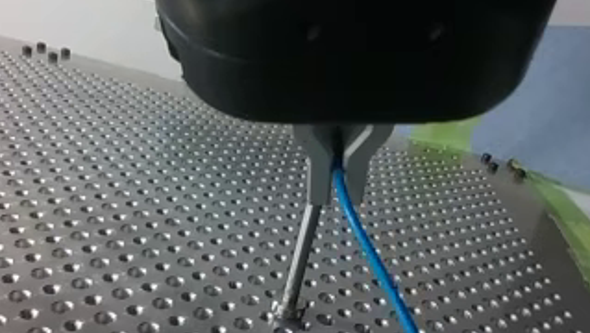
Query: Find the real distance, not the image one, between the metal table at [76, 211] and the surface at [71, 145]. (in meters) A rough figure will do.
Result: 0.11 m.
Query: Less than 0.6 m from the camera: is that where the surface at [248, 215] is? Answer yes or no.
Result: Yes.
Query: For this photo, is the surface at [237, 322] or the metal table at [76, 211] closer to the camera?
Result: The surface at [237, 322].
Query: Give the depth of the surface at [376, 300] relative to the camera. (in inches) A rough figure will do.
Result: 13 in.
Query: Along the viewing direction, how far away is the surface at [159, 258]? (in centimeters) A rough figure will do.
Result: 31 cm.
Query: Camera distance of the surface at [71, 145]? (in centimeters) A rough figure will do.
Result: 43 cm.
